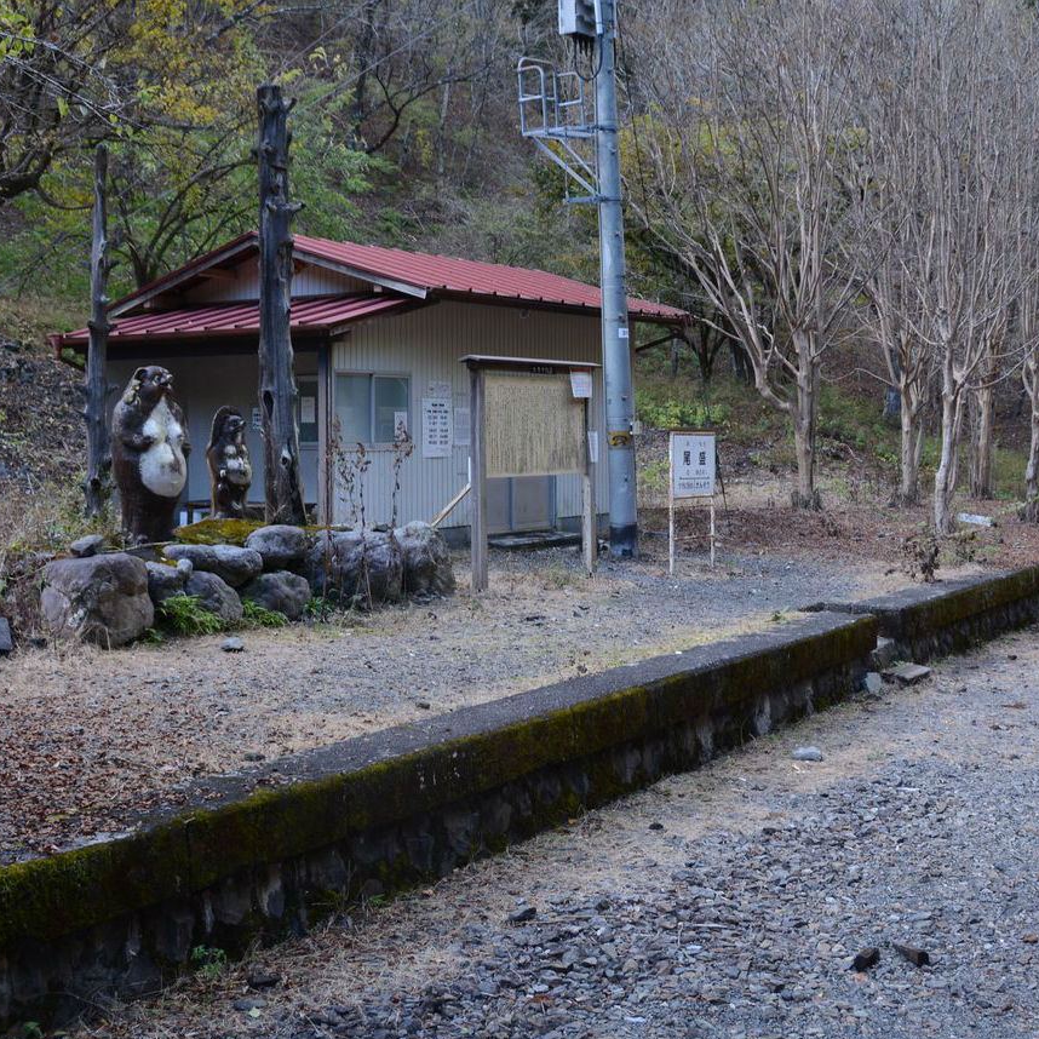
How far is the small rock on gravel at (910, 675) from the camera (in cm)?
943.8
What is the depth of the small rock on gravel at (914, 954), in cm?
442.2
